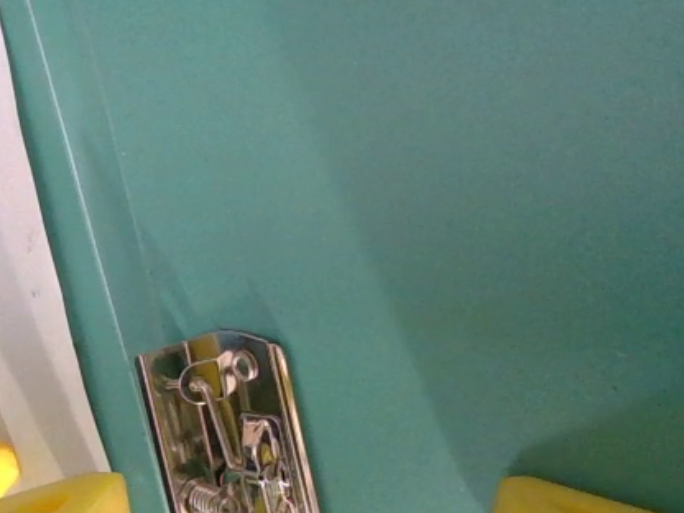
What is the depth value of point 398,117? [cm] Roughly is fine. Answer: 9 cm
Estimate how far from the lens point 237,410 is. [cm] Roughly is fine. Answer: 12 cm
How far into the scene is point 240,370, counting from the camera? [cm] Roughly is fine. Answer: 12 cm
